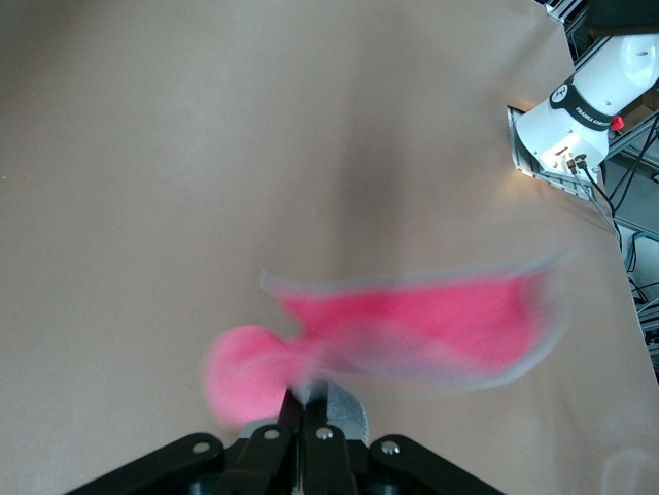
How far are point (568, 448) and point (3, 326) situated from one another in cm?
74.1

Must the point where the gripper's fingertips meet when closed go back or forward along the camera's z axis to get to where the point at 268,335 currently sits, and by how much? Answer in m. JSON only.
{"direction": "forward", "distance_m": 0.034}

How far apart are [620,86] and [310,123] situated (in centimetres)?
59.8

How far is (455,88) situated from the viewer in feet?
2.940

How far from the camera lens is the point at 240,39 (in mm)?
710

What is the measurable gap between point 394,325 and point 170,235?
1.336 ft

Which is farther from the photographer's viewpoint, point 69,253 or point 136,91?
point 136,91

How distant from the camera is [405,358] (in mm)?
162

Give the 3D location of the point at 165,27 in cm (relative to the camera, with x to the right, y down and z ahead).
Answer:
(-27.9, -37.3, 65.8)

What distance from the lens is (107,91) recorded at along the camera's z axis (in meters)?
0.565

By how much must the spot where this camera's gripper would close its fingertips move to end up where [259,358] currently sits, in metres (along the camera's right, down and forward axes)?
(-0.023, -0.014, 0.018)

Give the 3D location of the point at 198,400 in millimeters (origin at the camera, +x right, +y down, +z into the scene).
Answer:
(-149, 164, 439)

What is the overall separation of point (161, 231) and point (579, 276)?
2.452ft

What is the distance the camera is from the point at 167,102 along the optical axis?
0.594 meters

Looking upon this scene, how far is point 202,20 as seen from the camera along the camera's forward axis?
2.288 feet

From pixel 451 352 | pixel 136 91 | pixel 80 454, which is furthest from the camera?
pixel 136 91

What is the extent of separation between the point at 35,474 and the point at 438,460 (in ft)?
1.392

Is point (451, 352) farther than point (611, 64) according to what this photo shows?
No

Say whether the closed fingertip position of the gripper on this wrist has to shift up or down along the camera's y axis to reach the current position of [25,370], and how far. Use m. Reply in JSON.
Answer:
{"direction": "down", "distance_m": 0.056}

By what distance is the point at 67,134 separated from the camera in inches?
20.30

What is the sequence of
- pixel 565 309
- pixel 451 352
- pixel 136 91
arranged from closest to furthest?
pixel 451 352 < pixel 136 91 < pixel 565 309

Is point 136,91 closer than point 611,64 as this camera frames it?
Yes

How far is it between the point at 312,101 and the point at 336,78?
9.0 cm

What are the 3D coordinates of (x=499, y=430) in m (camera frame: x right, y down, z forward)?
(0.235, 0.251, 0.557)

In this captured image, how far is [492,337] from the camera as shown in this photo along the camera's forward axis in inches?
6.74

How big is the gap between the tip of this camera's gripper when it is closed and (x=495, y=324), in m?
0.091

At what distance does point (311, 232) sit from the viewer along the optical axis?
1.929ft
